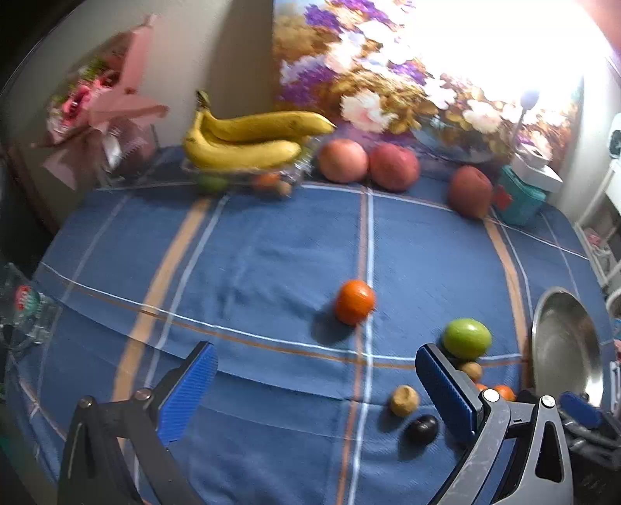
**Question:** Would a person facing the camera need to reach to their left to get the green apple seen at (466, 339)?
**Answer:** Yes.

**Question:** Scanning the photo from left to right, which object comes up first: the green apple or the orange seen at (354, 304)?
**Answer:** The orange.

